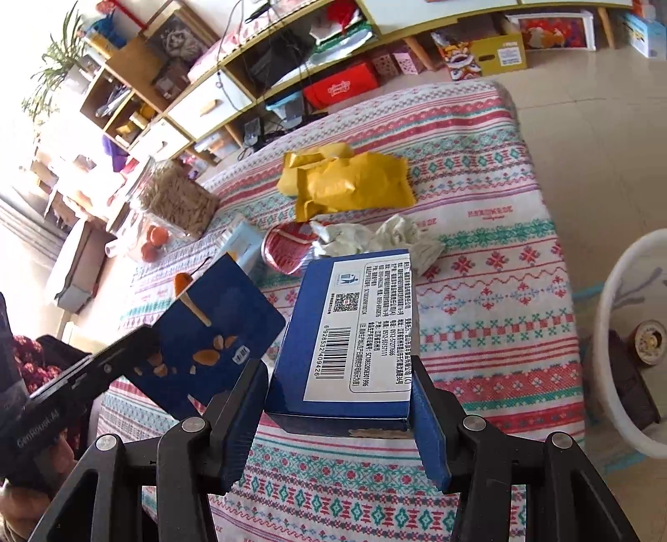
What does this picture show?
A black gripper holds a blue box with a white label over a table covered with a patterned cloth, with snack packets and other items on it and cluttered shelves behind.

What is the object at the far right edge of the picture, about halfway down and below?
It is a round white bin or bucket with some things inside it.

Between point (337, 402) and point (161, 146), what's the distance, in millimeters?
Best guess: 1478 mm.

